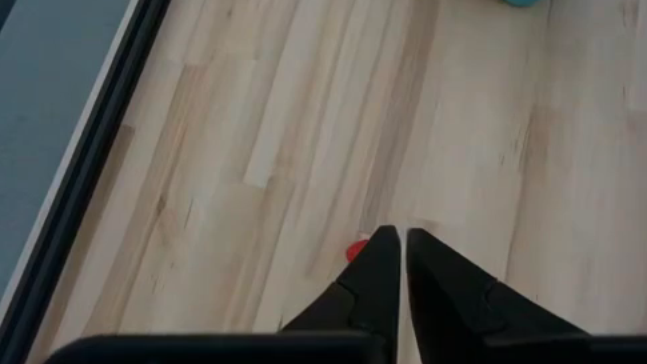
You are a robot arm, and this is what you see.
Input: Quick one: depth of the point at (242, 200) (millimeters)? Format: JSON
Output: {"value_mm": 407}
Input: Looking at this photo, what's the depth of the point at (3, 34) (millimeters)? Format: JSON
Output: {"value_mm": 1428}
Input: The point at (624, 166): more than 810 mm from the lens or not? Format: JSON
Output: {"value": false}
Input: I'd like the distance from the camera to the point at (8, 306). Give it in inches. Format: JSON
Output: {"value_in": 15.1}
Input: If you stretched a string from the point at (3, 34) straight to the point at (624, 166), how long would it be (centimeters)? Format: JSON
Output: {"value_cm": 171.3}
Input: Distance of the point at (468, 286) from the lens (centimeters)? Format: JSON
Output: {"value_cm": 7.2}
